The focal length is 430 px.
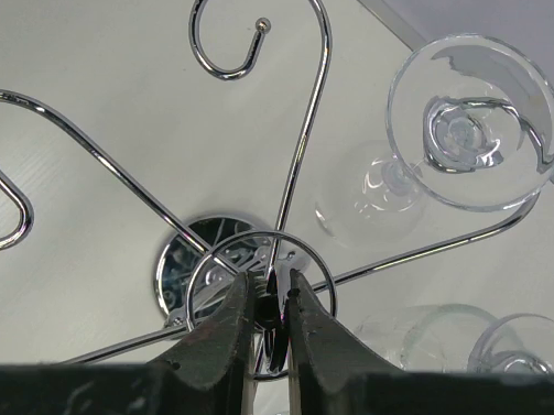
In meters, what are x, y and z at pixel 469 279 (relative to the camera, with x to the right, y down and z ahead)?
(0.235, 0.087, 0.515)

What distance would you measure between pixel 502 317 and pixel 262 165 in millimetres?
345

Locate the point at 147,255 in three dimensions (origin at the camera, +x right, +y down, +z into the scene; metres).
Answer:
(-0.139, 0.052, 0.463)

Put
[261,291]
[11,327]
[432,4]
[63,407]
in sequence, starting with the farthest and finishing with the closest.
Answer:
1. [432,4]
2. [11,327]
3. [261,291]
4. [63,407]

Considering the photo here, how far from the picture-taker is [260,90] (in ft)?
1.64

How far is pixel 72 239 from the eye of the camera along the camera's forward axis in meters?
0.45

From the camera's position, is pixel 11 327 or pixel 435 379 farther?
pixel 11 327

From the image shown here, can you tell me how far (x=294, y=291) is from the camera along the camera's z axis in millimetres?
120

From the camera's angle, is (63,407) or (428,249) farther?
(428,249)

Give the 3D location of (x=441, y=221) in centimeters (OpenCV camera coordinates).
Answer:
(19.9, 1.7, 51.7)

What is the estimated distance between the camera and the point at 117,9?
486mm

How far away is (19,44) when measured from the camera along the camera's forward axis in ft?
1.53

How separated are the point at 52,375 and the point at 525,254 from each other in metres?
0.60

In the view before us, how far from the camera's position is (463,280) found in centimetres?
51.4

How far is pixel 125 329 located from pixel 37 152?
0.21 m

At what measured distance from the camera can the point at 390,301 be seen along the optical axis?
19.56 inches

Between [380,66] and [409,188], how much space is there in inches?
6.04

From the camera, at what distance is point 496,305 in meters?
0.52

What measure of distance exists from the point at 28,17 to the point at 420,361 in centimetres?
58.1

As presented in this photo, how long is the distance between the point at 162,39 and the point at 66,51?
10.2 cm

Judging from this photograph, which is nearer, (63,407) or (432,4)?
(63,407)

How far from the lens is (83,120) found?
46.8 cm

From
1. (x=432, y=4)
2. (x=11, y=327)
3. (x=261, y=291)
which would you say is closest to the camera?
(x=261, y=291)
